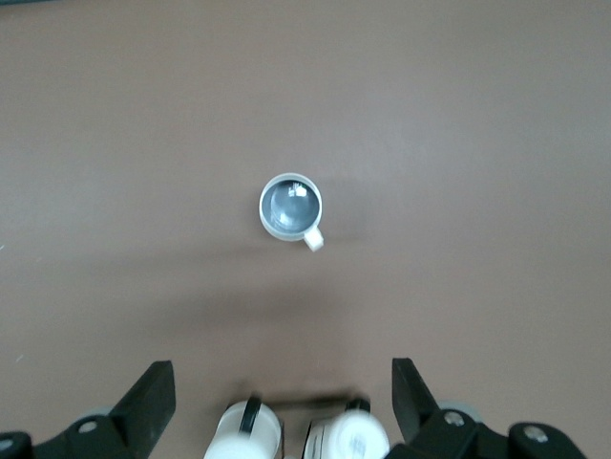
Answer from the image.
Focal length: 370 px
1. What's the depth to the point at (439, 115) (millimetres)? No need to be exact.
564
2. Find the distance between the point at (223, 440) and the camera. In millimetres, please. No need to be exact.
467
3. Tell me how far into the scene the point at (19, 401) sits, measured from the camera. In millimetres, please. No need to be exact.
615
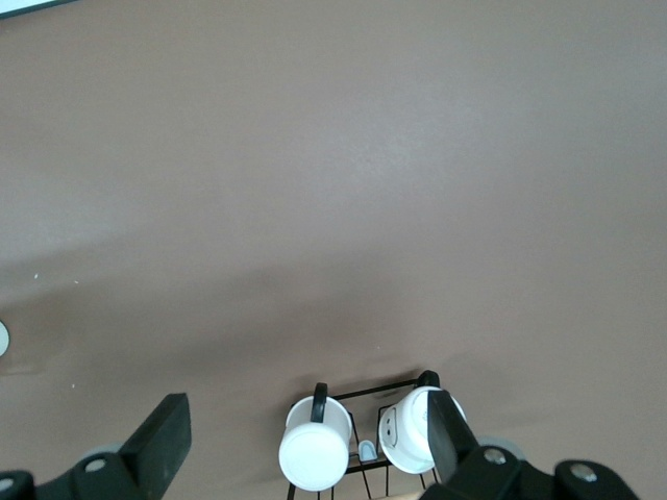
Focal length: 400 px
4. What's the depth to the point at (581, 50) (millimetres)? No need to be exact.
571
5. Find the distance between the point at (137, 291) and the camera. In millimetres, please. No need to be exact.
626
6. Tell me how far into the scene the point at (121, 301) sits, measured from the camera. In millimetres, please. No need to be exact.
628
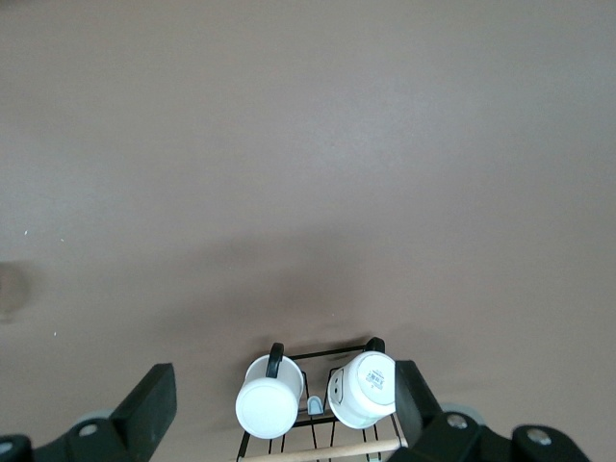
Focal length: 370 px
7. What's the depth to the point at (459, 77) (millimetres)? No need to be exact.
588
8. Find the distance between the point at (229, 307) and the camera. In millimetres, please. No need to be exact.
646
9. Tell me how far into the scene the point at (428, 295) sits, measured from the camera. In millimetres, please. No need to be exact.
637
